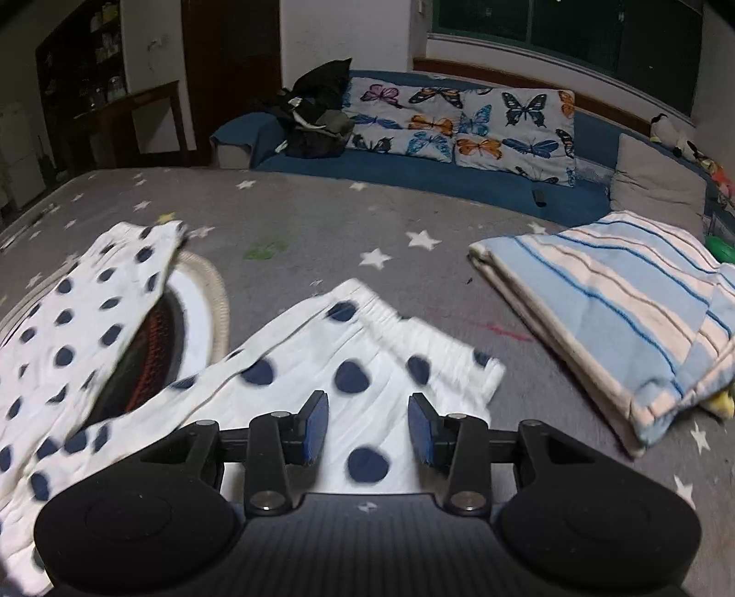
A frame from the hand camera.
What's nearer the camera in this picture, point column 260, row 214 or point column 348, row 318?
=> Point column 348, row 318
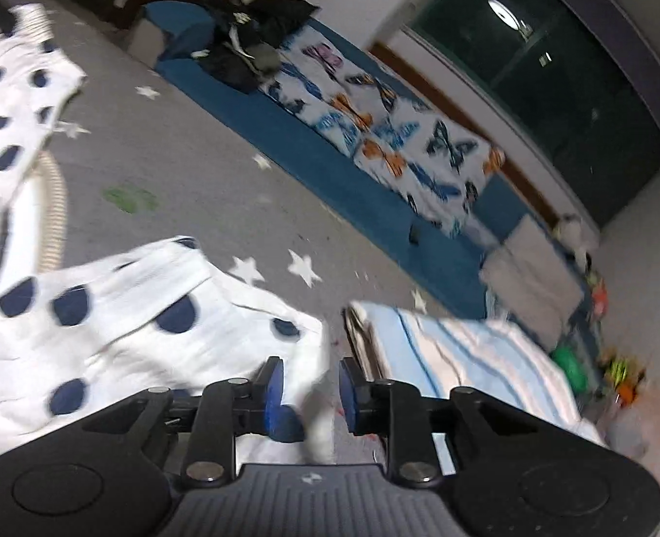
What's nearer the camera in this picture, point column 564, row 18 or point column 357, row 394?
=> Point column 357, row 394
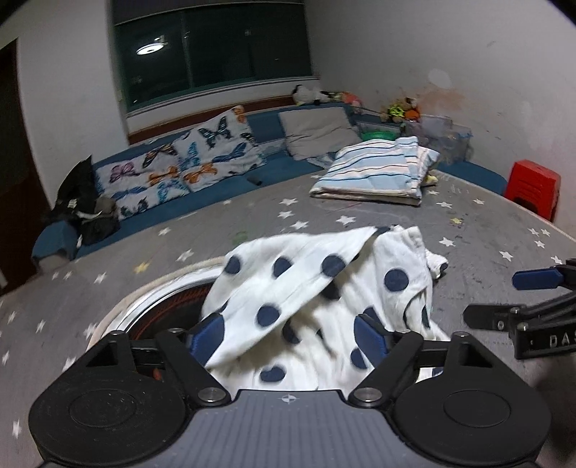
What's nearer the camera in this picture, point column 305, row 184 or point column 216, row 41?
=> Point column 305, row 184
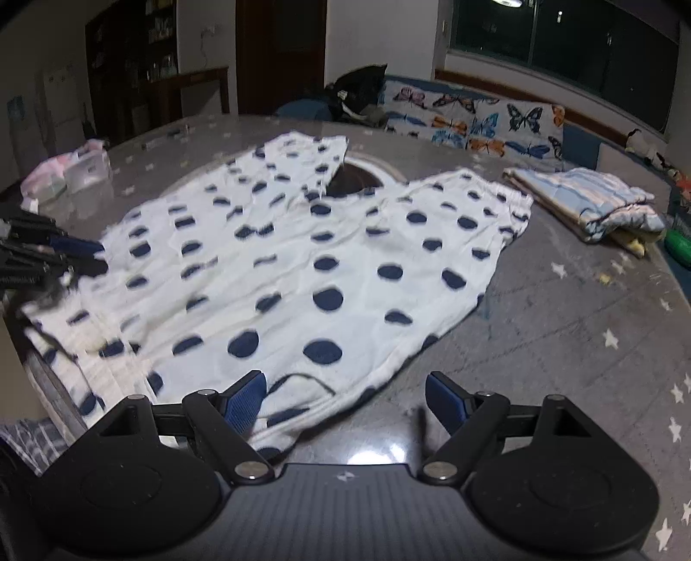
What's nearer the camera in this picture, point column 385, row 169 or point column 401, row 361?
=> Point column 401, row 361
